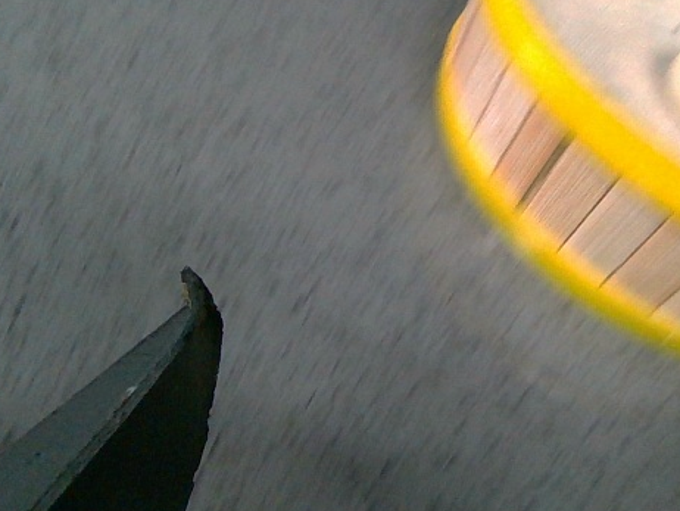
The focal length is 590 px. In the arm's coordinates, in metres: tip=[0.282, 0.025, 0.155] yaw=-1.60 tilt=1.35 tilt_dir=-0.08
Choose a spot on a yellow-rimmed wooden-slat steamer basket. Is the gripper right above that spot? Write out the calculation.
Yellow-rimmed wooden-slat steamer basket: at (602, 198)
Where the gripper would land: (360, 464)
Gap right in the picture ≈ 0.058 m
Gap up in the picture ≈ 0.067 m
Picture right, in the arm's axes = (cos(yaw), sin(yaw)) = (cos(-1.60), sin(-1.60)) = (-0.029, -1.000)
Picture up, in the arm's axes = (-sin(yaw), cos(yaw)) = (1.000, -0.029)
Move = gap right * picture right + gap up * picture up = 0.058 * (-0.029, -1.000) + 0.067 * (1.000, -0.029) = (0.065, -0.060) m
Target = tip + move = (0.282, 0.025) + (0.065, -0.060) = (0.347, -0.035) m
Length of the move = sqrt(0.065^2 + (-0.060)^2) = 0.088 m
Lined up (within 0.02 m)? 0.088 >= 0.02, so no
